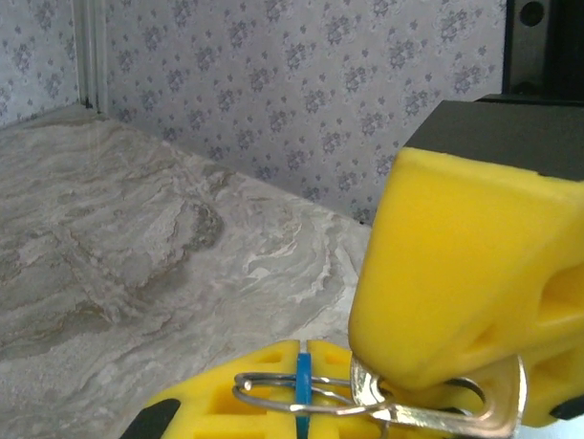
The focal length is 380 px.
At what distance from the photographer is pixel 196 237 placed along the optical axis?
575 millimetres

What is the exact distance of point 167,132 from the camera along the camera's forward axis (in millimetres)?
849

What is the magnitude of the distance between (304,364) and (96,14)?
2.885ft

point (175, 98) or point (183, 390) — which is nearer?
point (183, 390)

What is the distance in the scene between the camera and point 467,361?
55 millimetres

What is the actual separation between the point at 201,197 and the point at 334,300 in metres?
0.289

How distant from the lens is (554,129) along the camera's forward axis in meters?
0.066

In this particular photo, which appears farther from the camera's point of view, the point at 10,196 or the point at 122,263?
the point at 10,196

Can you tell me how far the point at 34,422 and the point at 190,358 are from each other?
14.8cm

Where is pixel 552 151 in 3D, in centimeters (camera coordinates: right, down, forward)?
(4.2, -1.1, 5.9)

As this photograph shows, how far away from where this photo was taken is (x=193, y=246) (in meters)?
0.561

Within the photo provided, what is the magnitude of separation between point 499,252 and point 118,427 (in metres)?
0.405

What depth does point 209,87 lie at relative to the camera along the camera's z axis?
2.496 ft

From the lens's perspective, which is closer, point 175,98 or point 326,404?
point 326,404

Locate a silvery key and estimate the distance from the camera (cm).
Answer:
(458, 419), 5.7 cm

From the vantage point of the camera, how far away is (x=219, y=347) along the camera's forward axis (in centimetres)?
44.4

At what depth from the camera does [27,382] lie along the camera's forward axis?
36.1 cm

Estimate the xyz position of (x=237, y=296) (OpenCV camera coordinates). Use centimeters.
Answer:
(-7.4, 10.4, 51.0)

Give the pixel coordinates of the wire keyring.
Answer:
[266, 396]
